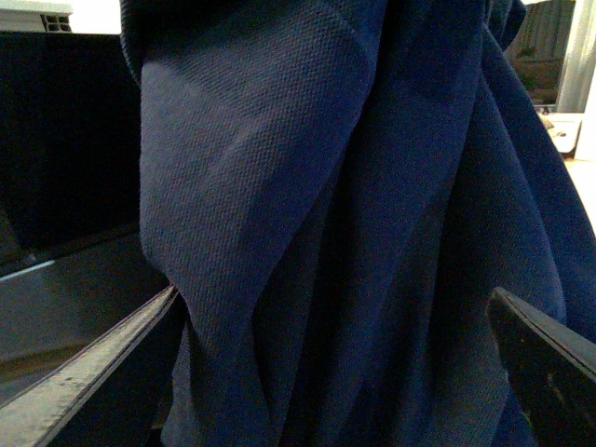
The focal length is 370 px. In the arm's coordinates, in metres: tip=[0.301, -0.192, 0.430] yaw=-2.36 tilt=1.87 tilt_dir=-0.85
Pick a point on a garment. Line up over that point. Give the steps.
Garment: at (358, 277)
Where the gripper would land: (335, 296)
Offset right in the image ≈ 0.008 m
Offset up in the image ≈ 0.009 m
Image right, in the arm's axes = (cos(yaw), sin(yaw)) = (cos(-2.36), sin(-2.36)) = (-0.710, -0.704)
Image up, in the arm's axes = (-sin(yaw), cos(yaw)) = (0.704, -0.710)
Move = offset right × image right + offset up × image up = 0.008 × (-0.710, -0.704) + 0.009 × (0.704, -0.710) = (0.001, -0.012) m
Goal = tip + move = (0.301, -0.192) + (0.001, -0.012) = (0.302, -0.204) m
Distance to move = √(0.001² + (-0.012)²) = 0.012 m
Already lined up (within 0.02 m)? 0.012 < 0.02, so yes
